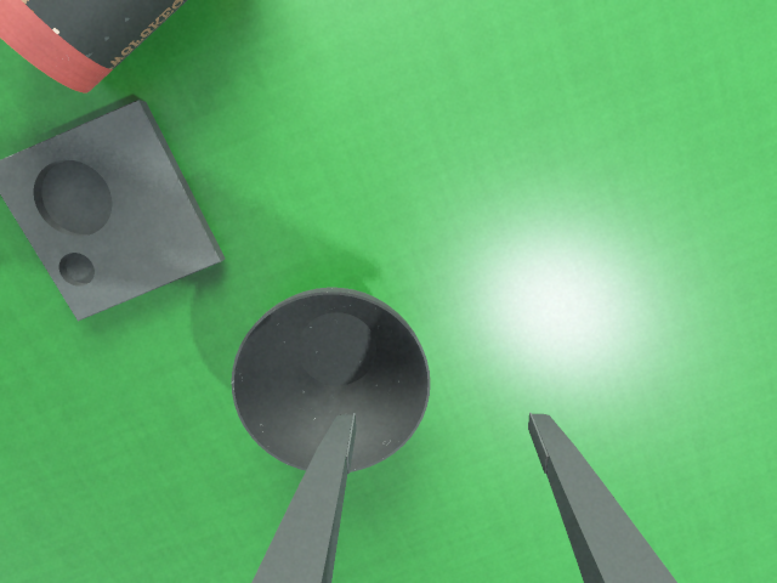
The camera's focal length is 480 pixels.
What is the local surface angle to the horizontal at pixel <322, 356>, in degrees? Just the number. 0
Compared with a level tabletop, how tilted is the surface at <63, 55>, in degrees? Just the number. 52
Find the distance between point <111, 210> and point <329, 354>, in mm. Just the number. 129
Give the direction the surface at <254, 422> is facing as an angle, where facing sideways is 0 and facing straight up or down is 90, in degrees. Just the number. 7
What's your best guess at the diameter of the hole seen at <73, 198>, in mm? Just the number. 35
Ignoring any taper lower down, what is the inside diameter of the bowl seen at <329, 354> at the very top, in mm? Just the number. 86
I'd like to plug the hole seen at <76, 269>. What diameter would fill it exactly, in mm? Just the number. 17
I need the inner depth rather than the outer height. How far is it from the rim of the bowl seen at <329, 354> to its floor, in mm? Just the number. 46
